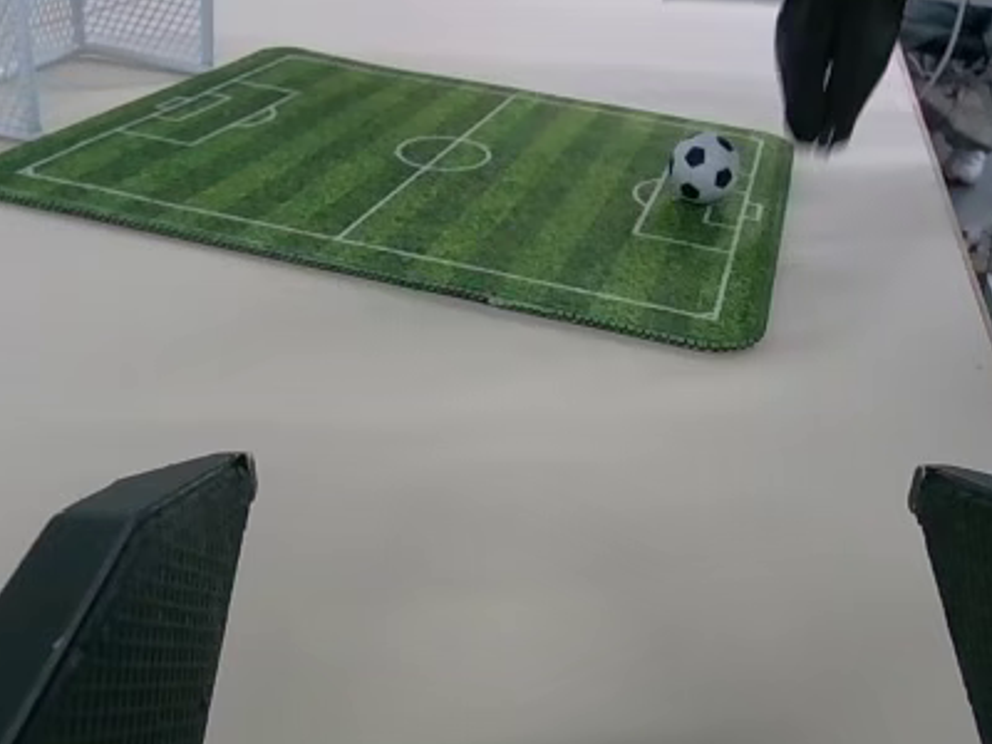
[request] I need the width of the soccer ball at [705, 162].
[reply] 2.1 centimetres or so.
